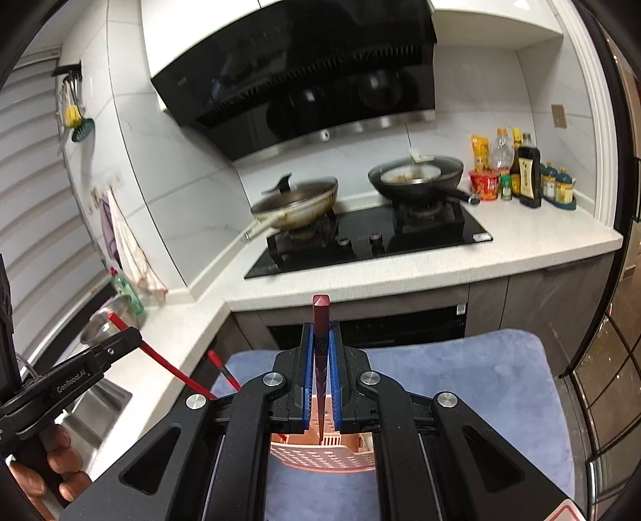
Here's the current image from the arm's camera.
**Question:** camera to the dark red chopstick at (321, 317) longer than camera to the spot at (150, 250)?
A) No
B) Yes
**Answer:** A

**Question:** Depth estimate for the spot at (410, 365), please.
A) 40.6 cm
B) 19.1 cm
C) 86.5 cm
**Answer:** A

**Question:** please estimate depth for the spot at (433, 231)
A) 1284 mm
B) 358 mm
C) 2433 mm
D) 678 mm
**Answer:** D

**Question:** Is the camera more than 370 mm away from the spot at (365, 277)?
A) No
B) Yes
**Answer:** B

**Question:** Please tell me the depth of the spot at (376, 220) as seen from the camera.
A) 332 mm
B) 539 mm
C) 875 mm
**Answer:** C

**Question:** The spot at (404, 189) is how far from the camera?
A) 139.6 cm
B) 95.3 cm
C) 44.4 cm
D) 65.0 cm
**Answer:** D

